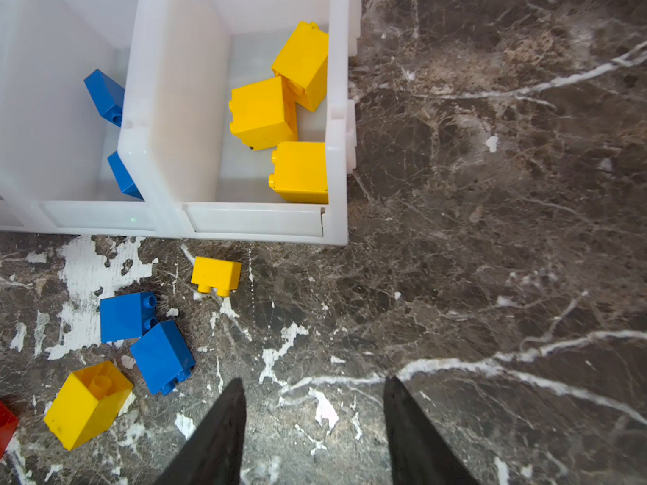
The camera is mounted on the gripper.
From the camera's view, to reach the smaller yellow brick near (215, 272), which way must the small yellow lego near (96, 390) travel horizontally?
right
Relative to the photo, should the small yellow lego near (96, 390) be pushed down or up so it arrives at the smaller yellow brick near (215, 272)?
up
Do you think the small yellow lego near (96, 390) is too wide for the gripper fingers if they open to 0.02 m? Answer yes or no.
yes
